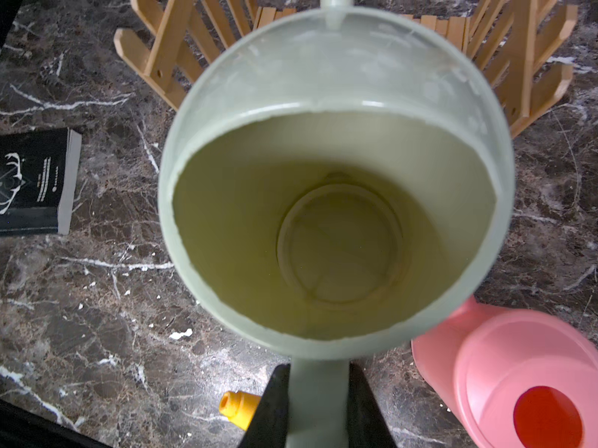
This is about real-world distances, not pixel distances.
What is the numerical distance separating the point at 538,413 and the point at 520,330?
0.049 m

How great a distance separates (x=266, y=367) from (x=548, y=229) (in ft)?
1.167

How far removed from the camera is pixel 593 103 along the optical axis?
0.927 feet

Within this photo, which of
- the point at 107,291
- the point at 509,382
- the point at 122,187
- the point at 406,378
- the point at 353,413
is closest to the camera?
the point at 353,413

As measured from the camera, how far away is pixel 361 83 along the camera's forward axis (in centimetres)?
6.2

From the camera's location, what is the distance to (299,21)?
0.084m

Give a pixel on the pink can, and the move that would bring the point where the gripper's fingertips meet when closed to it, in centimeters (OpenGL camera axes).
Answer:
[521, 383], offset (13.6, -4.3, -5.6)

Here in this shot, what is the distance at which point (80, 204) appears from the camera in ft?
1.269

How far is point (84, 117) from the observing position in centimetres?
41.6

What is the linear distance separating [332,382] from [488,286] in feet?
0.917

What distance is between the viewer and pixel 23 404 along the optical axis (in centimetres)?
34.5

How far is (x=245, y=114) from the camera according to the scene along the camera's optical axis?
66mm

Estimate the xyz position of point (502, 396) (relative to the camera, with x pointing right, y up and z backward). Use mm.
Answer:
(131, -103, -151)

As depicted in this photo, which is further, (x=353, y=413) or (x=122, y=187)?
(x=122, y=187)

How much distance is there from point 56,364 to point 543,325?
0.528 metres

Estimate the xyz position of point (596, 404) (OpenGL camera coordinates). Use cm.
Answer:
(18.4, -10.4, -14.1)

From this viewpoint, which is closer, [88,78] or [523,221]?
[523,221]

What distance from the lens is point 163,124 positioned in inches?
15.25
